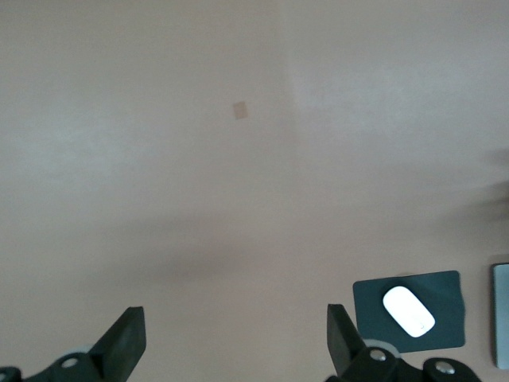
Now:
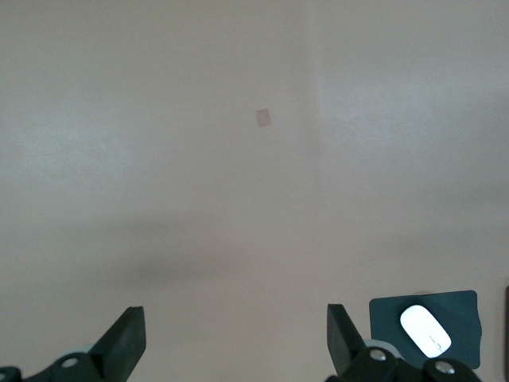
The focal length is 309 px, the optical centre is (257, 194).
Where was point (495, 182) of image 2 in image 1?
[473, 162]
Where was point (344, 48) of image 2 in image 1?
[316, 37]
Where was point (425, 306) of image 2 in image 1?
[408, 287]
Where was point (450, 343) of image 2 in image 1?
[434, 322]
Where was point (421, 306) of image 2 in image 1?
[403, 287]
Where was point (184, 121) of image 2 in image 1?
[166, 117]
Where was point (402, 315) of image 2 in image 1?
[384, 297]
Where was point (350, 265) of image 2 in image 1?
[332, 249]
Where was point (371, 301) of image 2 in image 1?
[355, 283]
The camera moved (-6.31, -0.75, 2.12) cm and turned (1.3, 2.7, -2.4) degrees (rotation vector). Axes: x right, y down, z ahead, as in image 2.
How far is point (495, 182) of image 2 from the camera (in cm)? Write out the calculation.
In image 1: (473, 162)
Lens distortion: small
Without the rotation = (473, 162) rotated by (-1.3, -2.7, 2.4) degrees = (453, 178)
Disparity in x = 453 - 495 = -42 px
Pixels from centre = 453 - 257 = 196 px
Depth = (focal length × move right - pixels from centre × move ahead) / disparity = (309 × (-6.31) - 196 × 2.12) / (-42) = (-1949.79 - 415.52) / (-42) = -2365.31 / (-42) = 56.3 cm
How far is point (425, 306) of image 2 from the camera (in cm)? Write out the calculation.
In image 1: (408, 287)
Lens distortion: small
Without the rotation = (408, 287) rotated by (-1.3, -2.7, 2.4) degrees = (387, 299)
Disparity in x = 387 - 425 = -38 px
Pixels from centre = 387 - 257 = 130 px
Depth = (focal length × move right - pixels from centre × move ahead) / disparity = (309 × (-6.31) - 130 × 2.12) / (-38) = (-1949.79 - 275.6) / (-38) = -2225.39 / (-38) = 58.6 cm
